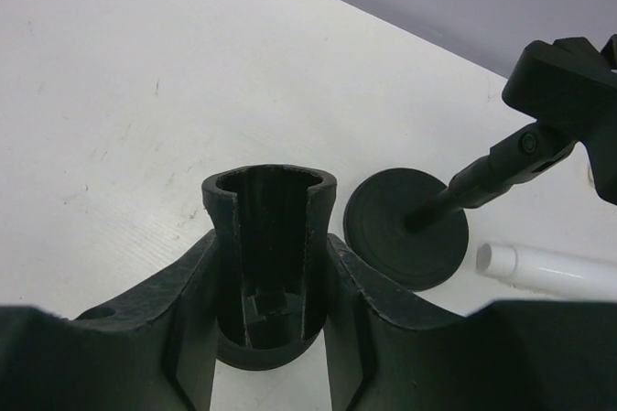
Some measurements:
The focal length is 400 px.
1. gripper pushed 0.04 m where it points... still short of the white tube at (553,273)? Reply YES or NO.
YES
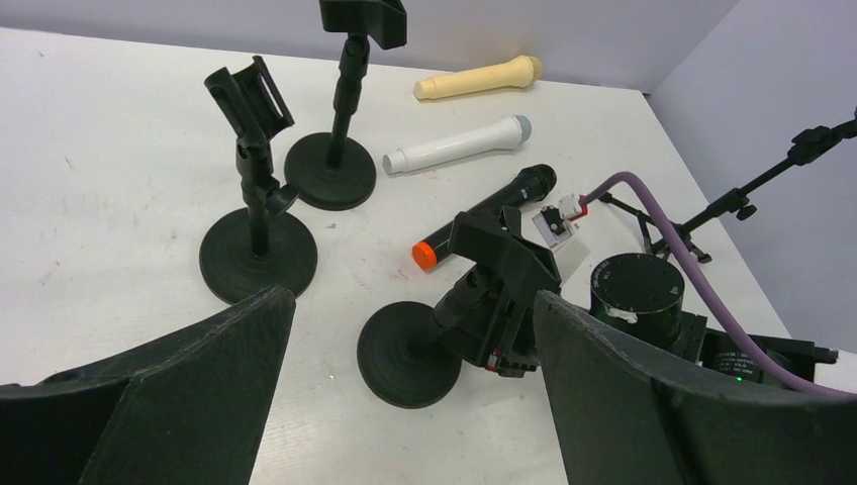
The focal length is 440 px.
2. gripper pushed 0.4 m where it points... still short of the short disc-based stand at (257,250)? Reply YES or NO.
NO
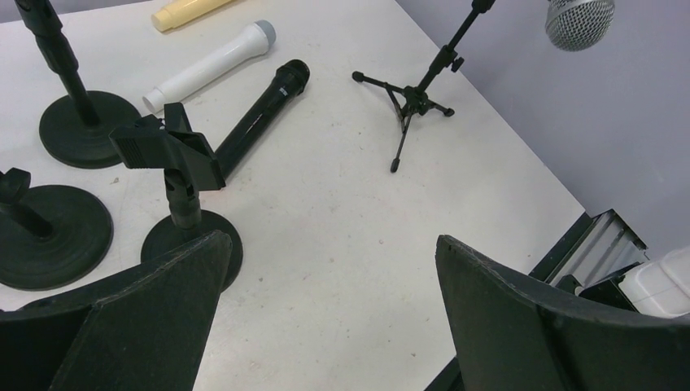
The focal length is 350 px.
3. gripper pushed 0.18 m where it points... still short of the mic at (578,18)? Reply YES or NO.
YES
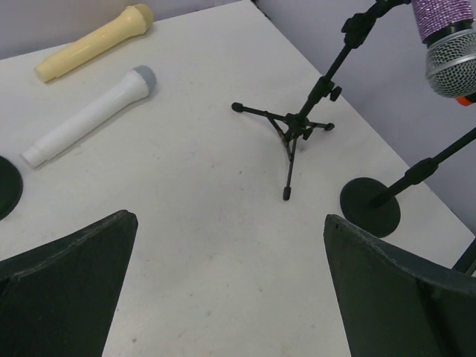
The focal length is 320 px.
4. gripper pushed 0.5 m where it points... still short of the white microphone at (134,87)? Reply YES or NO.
NO
